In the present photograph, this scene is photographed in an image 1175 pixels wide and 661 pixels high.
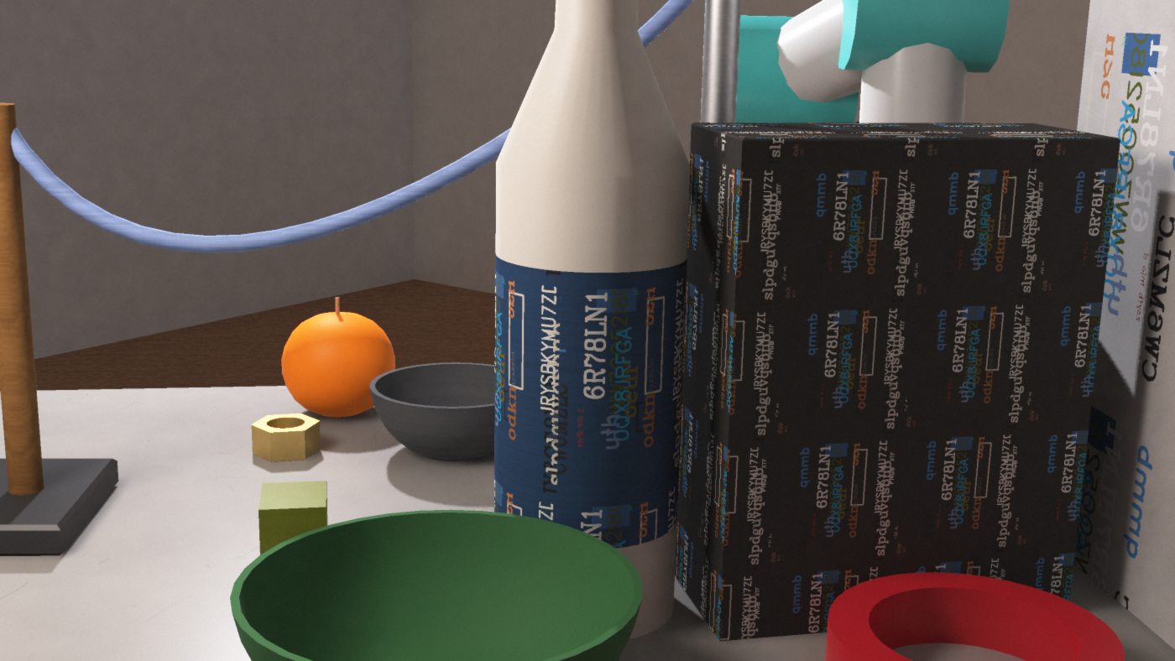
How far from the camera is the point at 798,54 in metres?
0.88

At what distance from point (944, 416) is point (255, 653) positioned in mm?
280

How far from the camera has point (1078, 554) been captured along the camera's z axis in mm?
629

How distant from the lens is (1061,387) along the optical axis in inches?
21.94

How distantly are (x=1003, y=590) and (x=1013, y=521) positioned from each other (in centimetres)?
3.3

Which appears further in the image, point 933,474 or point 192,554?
point 192,554

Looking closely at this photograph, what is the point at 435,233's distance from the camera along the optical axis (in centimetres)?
509.1

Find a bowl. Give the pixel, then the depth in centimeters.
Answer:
[436, 423], 72.7 centimeters

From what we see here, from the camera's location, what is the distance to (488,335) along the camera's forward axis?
4349 mm

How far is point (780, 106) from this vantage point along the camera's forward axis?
35.47 inches

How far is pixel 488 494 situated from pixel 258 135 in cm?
398.5

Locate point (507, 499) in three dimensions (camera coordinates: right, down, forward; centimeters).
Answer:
(-3.2, 6.8, 55.0)

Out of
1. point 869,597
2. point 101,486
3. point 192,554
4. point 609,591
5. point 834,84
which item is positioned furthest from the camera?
point 834,84

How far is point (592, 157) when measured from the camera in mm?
505

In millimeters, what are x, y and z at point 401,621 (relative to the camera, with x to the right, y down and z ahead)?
(-71, 112, 529)

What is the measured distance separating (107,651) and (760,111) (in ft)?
1.79

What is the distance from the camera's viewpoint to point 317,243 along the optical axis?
4.77 m

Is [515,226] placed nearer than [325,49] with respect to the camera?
Yes
